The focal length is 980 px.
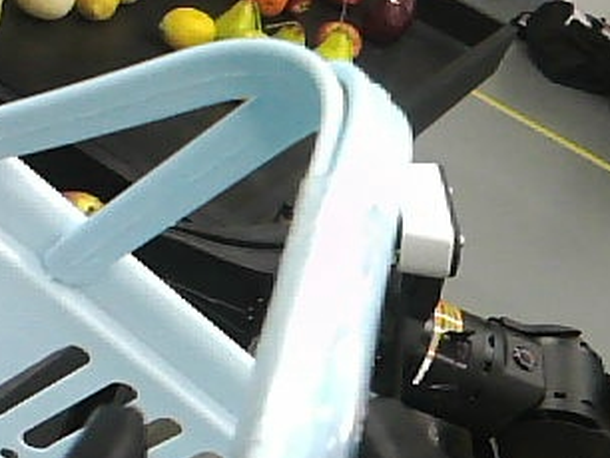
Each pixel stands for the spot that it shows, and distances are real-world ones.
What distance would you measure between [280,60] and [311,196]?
0.137ft

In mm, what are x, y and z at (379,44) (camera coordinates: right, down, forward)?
(134, -331, 1783)

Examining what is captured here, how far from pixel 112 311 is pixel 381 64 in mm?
1500

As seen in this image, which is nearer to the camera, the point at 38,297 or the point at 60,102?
the point at 60,102

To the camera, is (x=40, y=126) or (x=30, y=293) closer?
(x=40, y=126)

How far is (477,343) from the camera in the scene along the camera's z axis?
0.496 metres

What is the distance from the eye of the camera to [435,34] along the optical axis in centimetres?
194.9

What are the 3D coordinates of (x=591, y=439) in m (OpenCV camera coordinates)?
(0.139, 0.103, 0.495)

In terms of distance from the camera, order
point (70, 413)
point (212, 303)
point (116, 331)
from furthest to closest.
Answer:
point (212, 303) → point (70, 413) → point (116, 331)

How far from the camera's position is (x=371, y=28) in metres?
1.773

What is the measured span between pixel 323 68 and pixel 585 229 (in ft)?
12.040

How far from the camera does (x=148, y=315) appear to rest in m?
0.240

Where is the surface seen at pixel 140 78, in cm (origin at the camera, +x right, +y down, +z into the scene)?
(-3.1, -2.8, 18.3)

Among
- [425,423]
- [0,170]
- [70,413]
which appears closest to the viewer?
[0,170]

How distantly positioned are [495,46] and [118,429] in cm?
177.9

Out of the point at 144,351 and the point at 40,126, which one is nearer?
the point at 40,126

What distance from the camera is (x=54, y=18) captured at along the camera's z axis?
1335 mm

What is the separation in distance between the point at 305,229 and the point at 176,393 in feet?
0.420

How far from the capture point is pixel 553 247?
11.429ft

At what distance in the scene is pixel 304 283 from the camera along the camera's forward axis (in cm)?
12.4

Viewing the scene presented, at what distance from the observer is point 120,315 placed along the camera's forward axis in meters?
0.240

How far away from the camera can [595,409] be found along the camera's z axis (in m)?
0.495

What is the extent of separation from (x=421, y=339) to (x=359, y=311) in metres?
0.362
